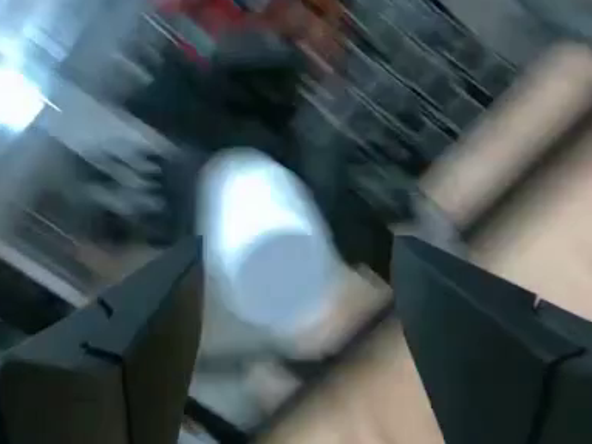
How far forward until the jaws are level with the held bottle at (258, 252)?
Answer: around 1.4 in
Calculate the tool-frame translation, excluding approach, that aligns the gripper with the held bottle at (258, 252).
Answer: 0.3 in to the left, then 0.8 in down
